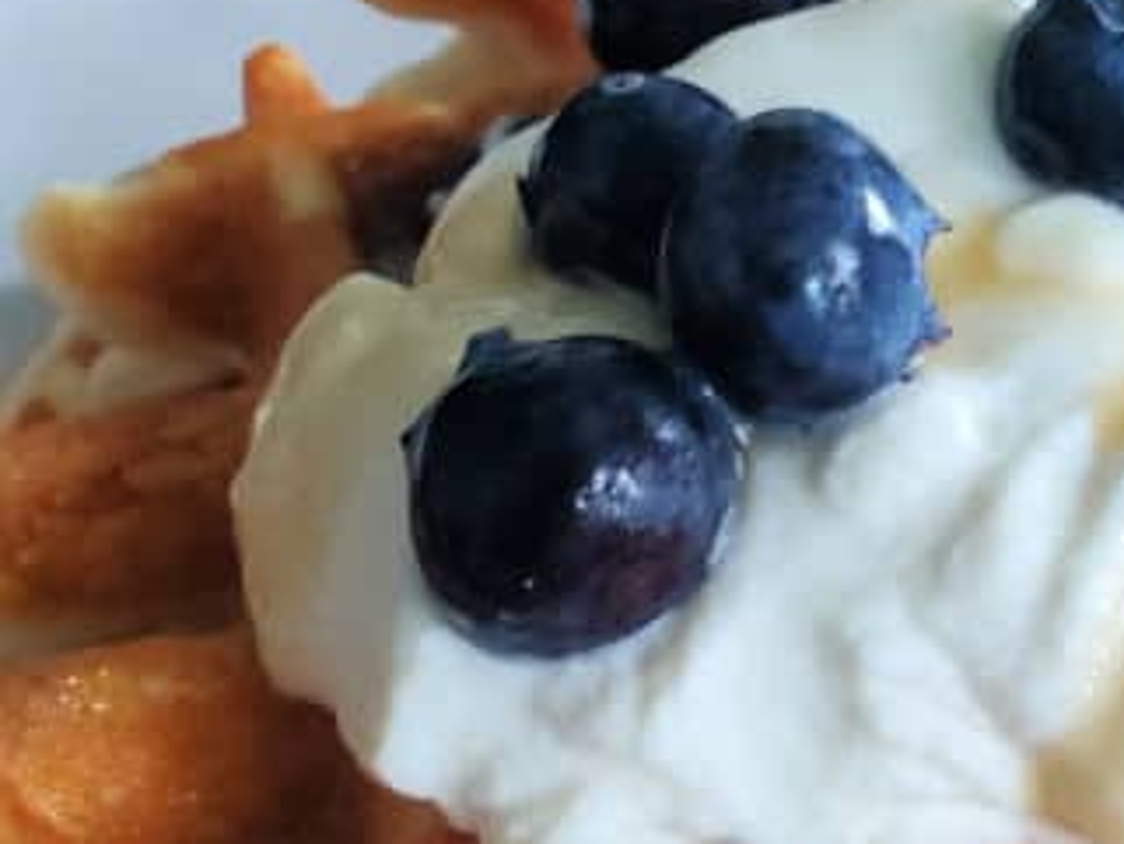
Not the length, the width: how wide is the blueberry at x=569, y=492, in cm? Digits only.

1.6

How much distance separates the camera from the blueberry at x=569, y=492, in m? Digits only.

0.218

